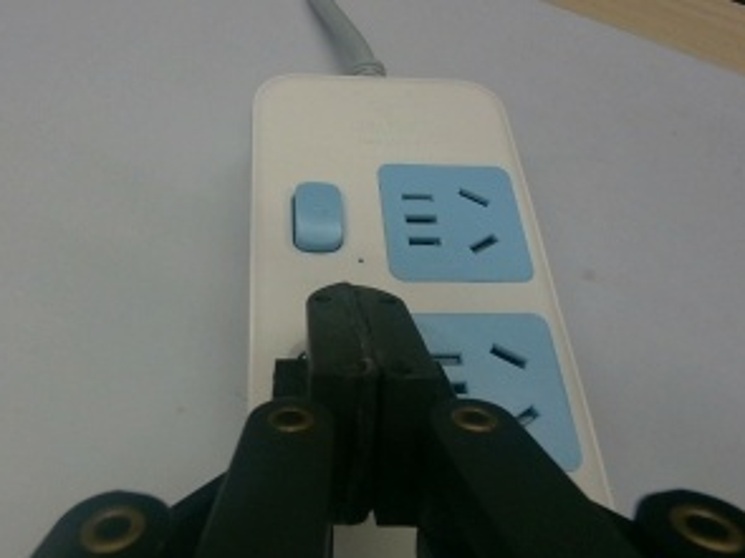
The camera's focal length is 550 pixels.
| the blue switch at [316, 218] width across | 1 centimetre |
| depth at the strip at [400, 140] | 14 centimetres |
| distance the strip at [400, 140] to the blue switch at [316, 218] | 4 centimetres |
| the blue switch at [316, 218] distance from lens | 13 centimetres |
